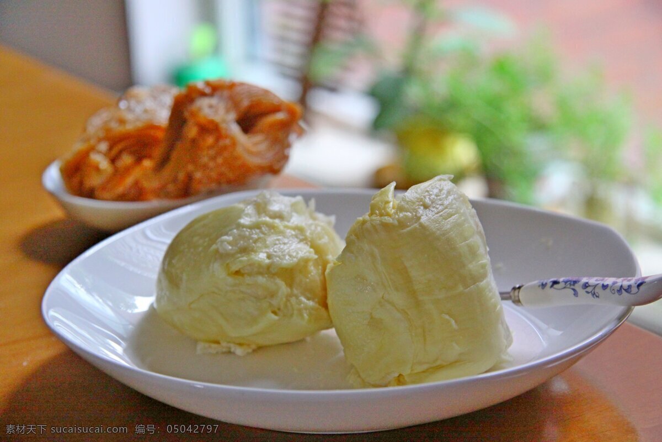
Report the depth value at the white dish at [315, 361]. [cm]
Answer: 36
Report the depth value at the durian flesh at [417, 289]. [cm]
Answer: 34
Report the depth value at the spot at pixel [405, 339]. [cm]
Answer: 34
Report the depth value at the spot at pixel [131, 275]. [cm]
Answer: 40
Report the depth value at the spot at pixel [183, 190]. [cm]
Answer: 46
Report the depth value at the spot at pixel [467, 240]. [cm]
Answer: 34
